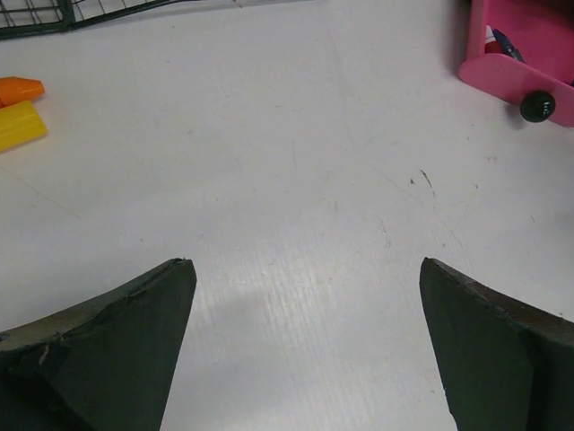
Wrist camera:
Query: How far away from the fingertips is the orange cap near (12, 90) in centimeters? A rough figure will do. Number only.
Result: 21
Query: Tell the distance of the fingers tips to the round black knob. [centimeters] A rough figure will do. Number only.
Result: 34
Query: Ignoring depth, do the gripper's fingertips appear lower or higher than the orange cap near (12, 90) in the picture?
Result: lower
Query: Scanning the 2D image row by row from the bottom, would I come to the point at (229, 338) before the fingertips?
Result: yes
